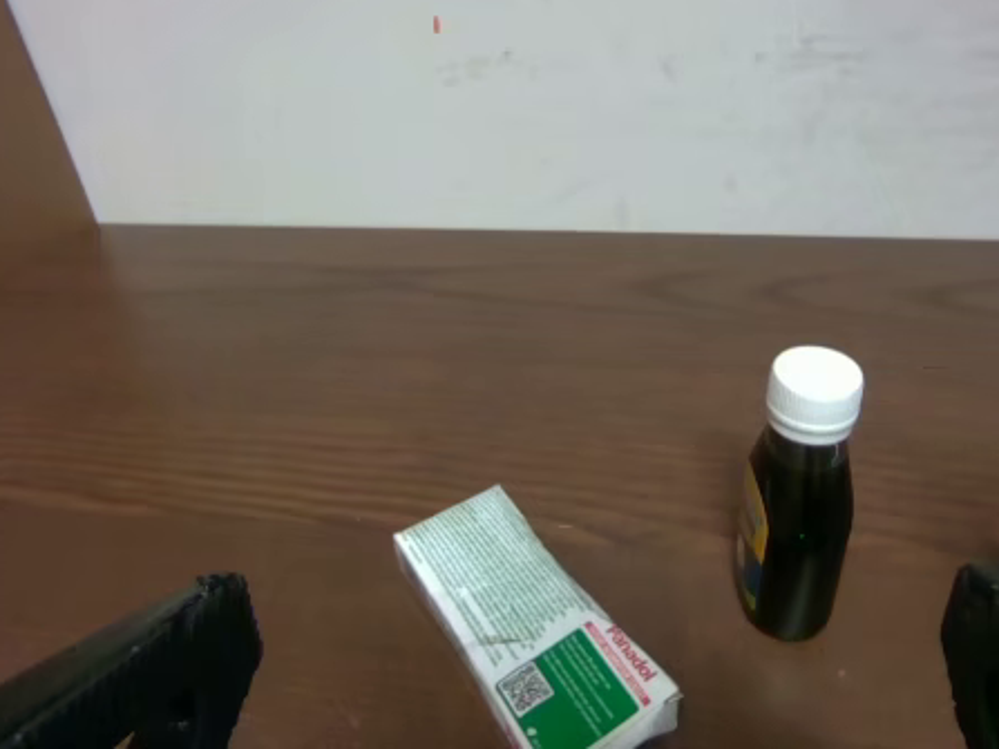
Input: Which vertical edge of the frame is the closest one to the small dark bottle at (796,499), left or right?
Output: Right.
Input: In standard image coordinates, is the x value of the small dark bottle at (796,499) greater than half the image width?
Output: Yes.
